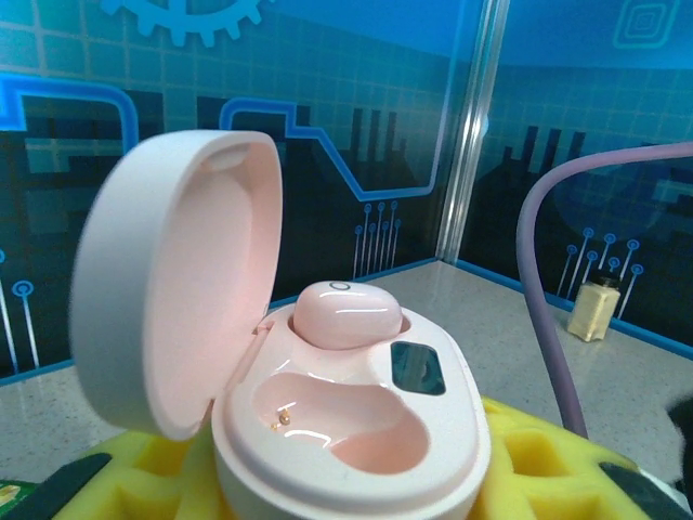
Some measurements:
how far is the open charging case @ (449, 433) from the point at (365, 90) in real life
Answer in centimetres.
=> about 69.1cm
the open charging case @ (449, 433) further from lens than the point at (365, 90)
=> no
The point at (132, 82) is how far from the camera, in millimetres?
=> about 453mm
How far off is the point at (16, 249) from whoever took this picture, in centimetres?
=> about 42.7cm
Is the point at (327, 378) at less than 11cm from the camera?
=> yes
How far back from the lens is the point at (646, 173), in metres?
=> about 0.687m
